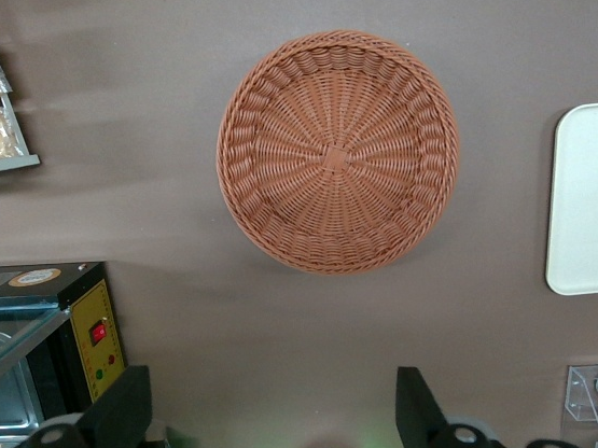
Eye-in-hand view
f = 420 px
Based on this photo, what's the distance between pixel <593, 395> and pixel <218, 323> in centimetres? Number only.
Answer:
60.0
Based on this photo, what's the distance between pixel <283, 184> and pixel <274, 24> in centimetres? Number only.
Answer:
19.8
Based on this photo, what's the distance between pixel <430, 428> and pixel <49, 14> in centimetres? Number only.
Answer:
63.0
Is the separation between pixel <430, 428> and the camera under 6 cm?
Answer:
no
